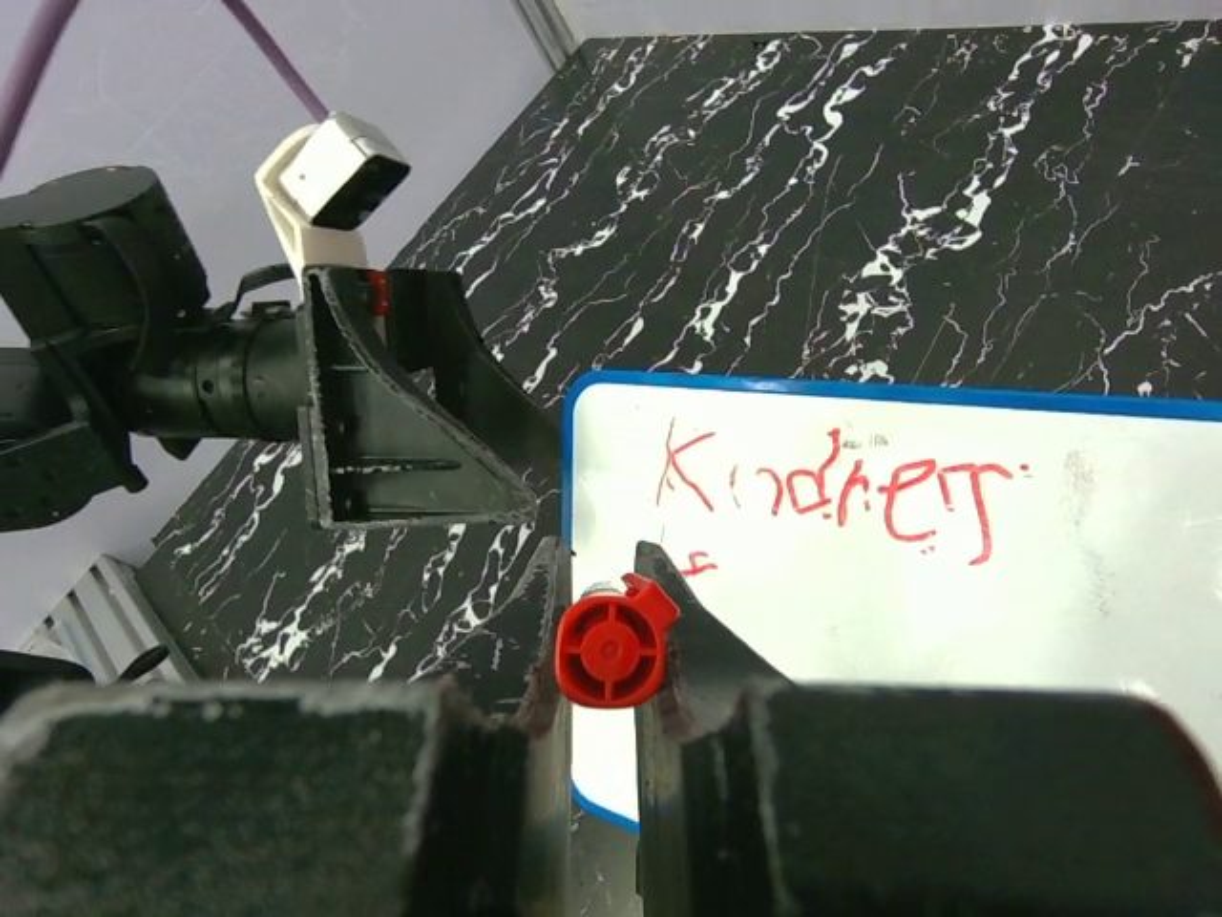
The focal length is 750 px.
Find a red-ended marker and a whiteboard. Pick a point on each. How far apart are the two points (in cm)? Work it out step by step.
Red-ended marker: pixel (613, 635), depth ≈ 9.1 cm
Whiteboard: pixel (881, 533), depth ≈ 26.7 cm
Gap in the image plane ≈ 9.4 cm
Depth gap = 26.7 - 9.1 = 17.6 cm
Straight-line distance = √(gap in the image plane² + depth gap²) = √(9.4² + 17.6²) = 20.0 cm
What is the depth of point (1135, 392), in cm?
37.0
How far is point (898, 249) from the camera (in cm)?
48.4
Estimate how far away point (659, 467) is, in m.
0.314
